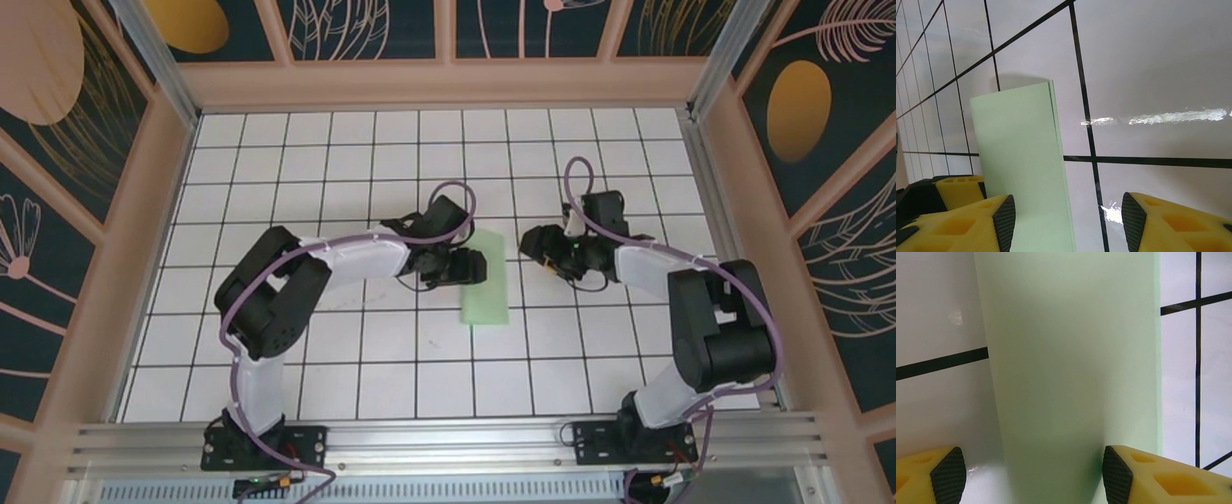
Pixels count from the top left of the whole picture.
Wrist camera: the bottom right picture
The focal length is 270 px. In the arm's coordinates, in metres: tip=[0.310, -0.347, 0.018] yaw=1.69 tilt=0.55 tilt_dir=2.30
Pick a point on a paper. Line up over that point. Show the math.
Paper: pixel (1070, 331)
Where the gripper would land: (1024, 449)
Offset right in the picture ≈ 0.018 m
Offset up in the picture ≈ 0.044 m
Picture right, in the arm's axes = (cos(yaw), sin(yaw)) = (cos(1.69), sin(1.69)) = (-0.119, 0.993)
Picture up, in the arm's axes = (-sin(yaw), cos(yaw)) = (-0.993, -0.119)
Move = offset right × picture right + offset up × picture up = 0.018 × (-0.119, 0.993) + 0.044 × (-0.993, -0.119) = (-0.046, 0.013) m
New position = tip + move = (0.310, -0.347) + (-0.046, 0.013) = (0.264, -0.334) m
Distance to move = √((-0.046)² + 0.013²) = 0.048 m
Lined up before moving (within 0.02 m)? 0.048 ≥ 0.02, so no
